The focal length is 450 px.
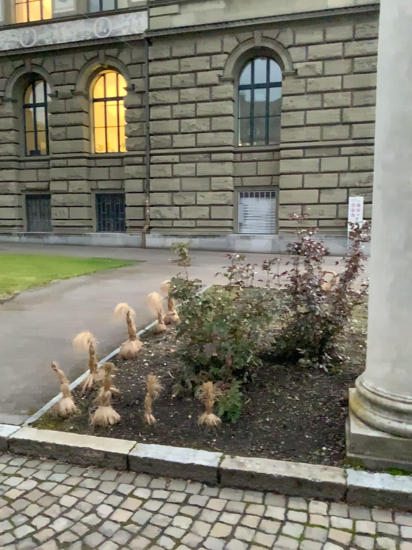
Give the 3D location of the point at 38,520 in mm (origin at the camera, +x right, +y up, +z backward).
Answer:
(-842, -1267, -2295)

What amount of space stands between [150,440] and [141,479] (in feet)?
0.96

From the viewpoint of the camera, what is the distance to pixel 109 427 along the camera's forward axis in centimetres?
306

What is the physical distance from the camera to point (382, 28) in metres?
2.48

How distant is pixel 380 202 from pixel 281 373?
172 centimetres

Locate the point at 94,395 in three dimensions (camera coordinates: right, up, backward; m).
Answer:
(-0.84, -0.95, -3.43)

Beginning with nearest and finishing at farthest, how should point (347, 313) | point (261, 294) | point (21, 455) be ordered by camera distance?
point (21, 455) → point (261, 294) → point (347, 313)

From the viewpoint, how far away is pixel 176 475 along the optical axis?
2.62 metres

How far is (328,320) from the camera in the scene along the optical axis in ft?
12.5

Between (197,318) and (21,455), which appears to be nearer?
(21,455)

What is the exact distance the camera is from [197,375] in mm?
3551

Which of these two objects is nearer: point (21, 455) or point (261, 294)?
point (21, 455)

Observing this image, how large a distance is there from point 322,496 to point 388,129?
2014 mm

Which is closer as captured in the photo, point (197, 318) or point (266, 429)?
point (266, 429)

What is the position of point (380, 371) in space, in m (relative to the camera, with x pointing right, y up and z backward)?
(1.03, -0.60, -2.67)

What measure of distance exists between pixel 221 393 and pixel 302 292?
1164mm

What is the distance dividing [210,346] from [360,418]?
1181mm

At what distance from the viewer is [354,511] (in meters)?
2.32

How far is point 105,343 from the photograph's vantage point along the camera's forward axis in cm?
497

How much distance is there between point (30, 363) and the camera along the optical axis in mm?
4367

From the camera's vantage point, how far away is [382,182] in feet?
8.36

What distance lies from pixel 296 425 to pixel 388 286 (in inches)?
43.7

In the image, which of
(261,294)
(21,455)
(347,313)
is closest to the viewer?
(21,455)
